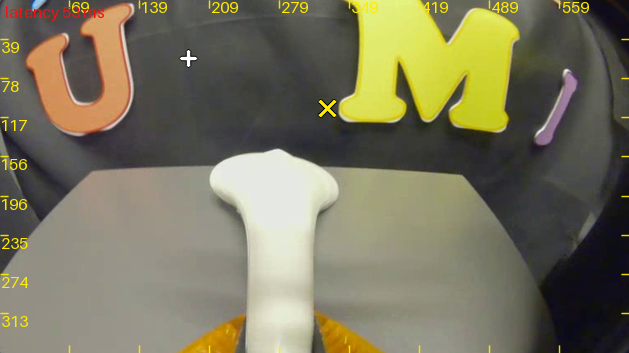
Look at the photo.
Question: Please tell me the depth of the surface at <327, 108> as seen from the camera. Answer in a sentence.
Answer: The surface at <327, 108> sits 17.4 in from the camera.

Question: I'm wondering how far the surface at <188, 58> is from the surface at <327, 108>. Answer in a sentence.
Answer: Measured point to point, the surface at <327, 108> and the surface at <188, 58> are 10.0 in apart.

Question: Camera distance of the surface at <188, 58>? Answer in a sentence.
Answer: The depth of the surface at <188, 58> is 14.3 in.

